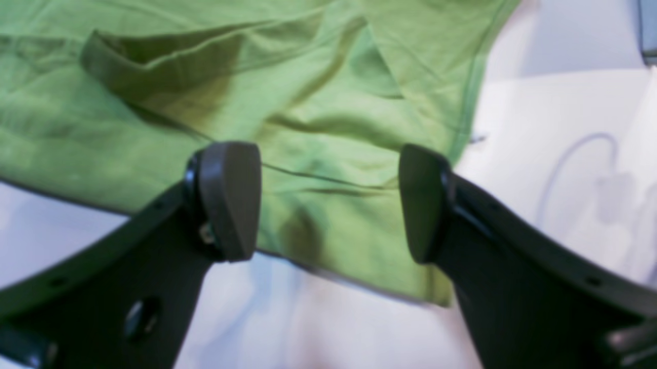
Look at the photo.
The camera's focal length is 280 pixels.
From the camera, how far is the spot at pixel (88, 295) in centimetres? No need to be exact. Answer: 5 cm.
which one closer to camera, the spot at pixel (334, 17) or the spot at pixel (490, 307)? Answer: The spot at pixel (490, 307).
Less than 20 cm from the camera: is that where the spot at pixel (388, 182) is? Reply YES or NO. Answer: YES.
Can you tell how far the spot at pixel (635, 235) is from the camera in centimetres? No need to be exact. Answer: 24 cm.
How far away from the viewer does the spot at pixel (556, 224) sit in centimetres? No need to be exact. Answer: 21 cm.
